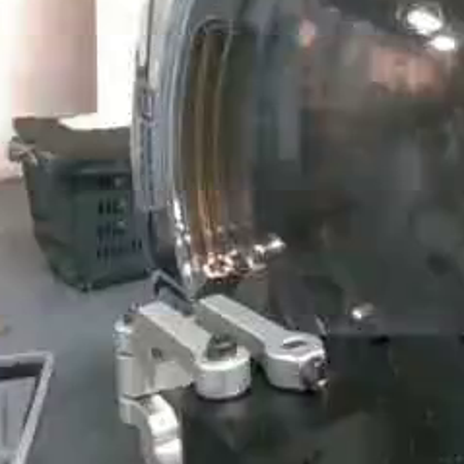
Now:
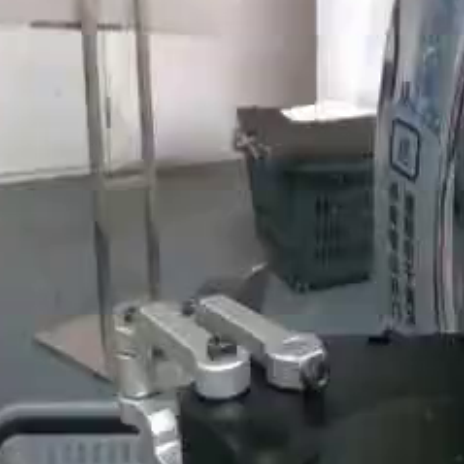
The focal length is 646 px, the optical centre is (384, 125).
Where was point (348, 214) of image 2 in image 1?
[127, 213]
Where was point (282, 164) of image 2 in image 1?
[63, 168]
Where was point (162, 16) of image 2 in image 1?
out of view
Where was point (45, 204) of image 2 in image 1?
out of view
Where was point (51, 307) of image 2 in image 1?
out of view
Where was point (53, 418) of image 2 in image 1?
out of view
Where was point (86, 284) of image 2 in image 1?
out of view
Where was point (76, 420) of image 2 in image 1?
out of view
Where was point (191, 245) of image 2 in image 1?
out of view
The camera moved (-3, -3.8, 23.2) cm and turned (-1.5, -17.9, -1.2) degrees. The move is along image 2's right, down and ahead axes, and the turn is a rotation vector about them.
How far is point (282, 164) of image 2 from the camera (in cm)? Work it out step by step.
Match in image 1: (63, 168)
Lens distortion: small
With the camera's turn undone = (63, 168) rotated by (1.5, 17.9, 1.2) degrees = (287, 144)
Disparity in y = 144 − 164 = -20 px
Pixels from centre = 144 − 125 = 19 px
Depth = (focal length × move down − pixels from centre × move ahead) / disparity = (646 × (-3.8) − 19 × 23.2) / (-20) = (-2454.8 − 440.8) / (-20) = -2895.6 / (-20) = 144.8 cm
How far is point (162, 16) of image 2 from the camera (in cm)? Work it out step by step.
Match in image 1: out of view, so can't triangulate
Estimated depth ≈ 143.7 cm
